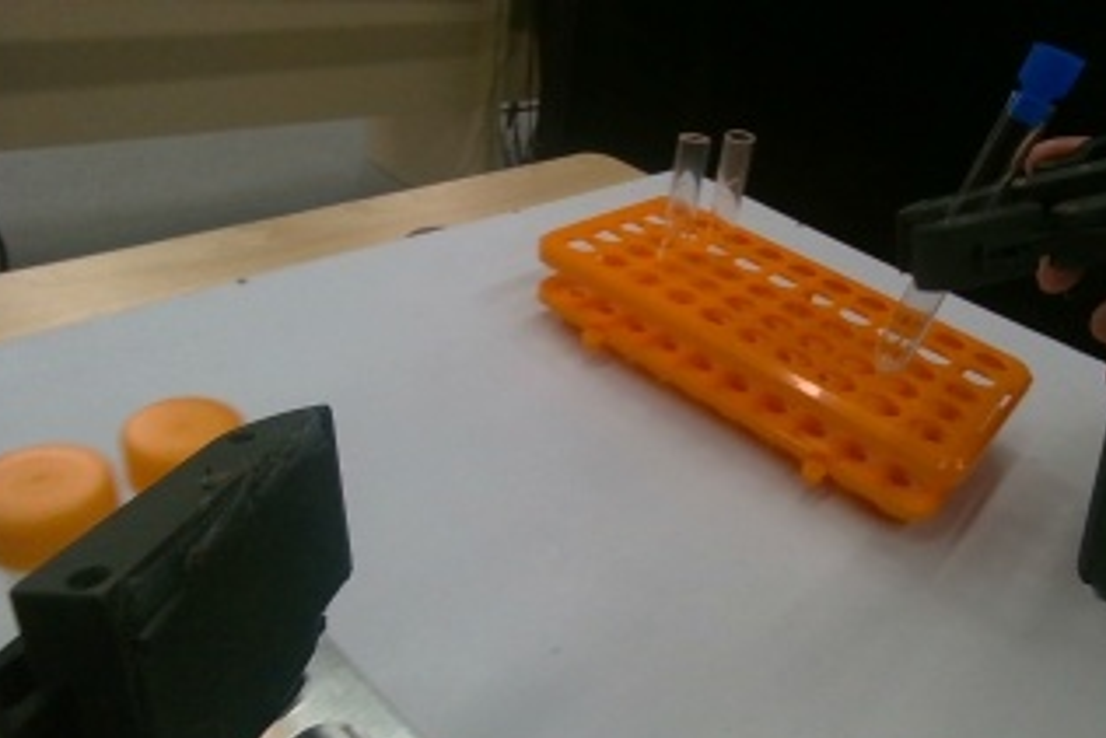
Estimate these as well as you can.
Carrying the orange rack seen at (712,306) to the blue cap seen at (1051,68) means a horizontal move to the right in the frame.
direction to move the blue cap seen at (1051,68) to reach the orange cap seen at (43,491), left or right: left
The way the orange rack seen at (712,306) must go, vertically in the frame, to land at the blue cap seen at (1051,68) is up.
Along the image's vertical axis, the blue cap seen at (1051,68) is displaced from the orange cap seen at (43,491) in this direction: up.
